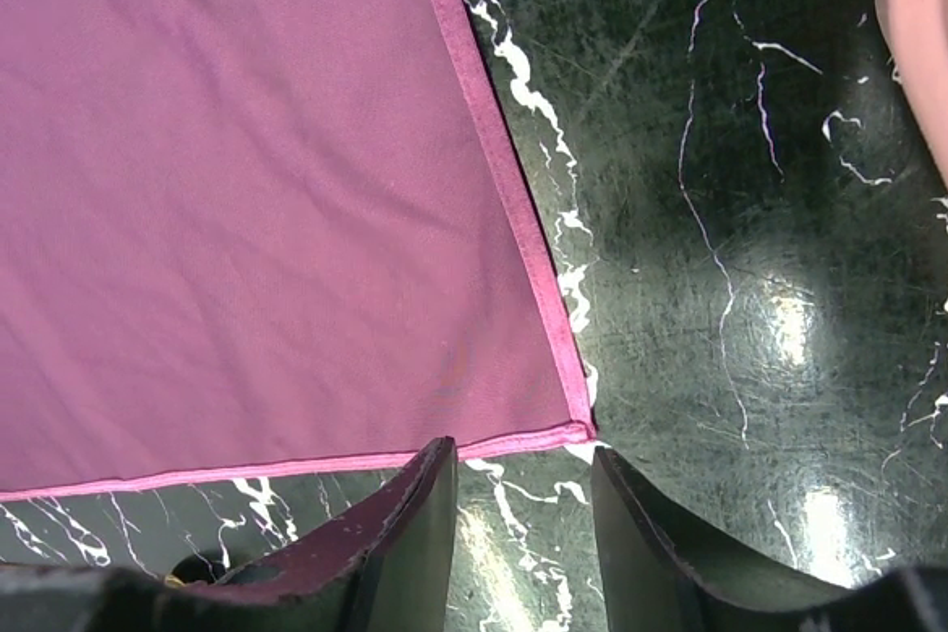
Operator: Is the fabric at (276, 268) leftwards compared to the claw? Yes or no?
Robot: yes
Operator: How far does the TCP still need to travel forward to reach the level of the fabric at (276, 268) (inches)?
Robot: About 3.8in, forward only.
